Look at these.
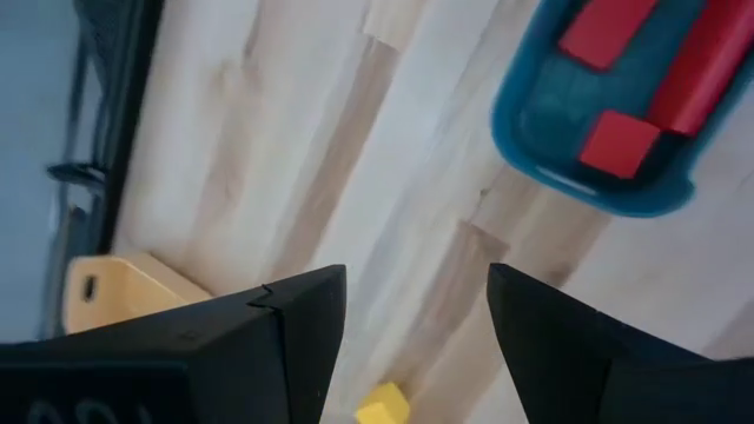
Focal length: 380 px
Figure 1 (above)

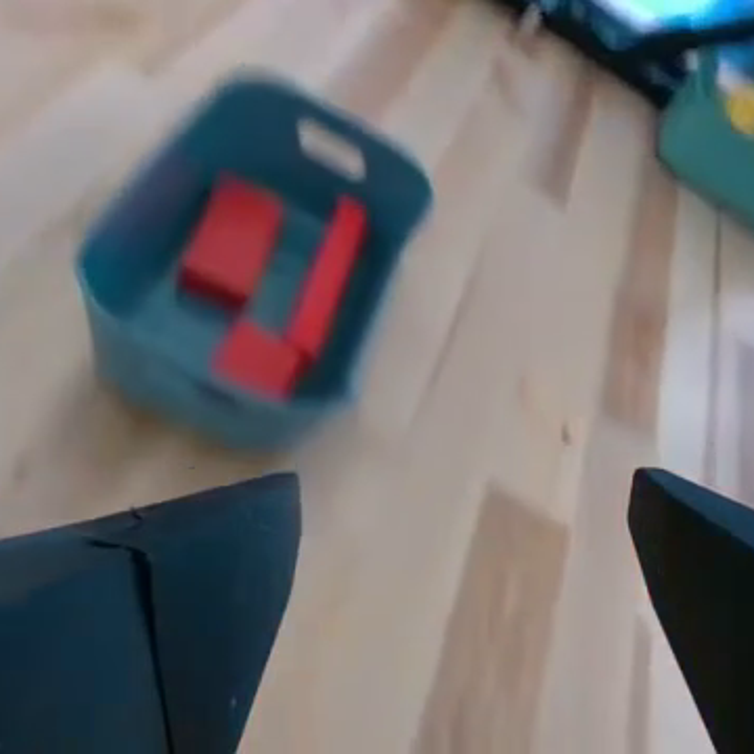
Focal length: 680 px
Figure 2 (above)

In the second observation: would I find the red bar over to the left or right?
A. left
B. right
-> A
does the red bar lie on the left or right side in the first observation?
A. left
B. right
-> B
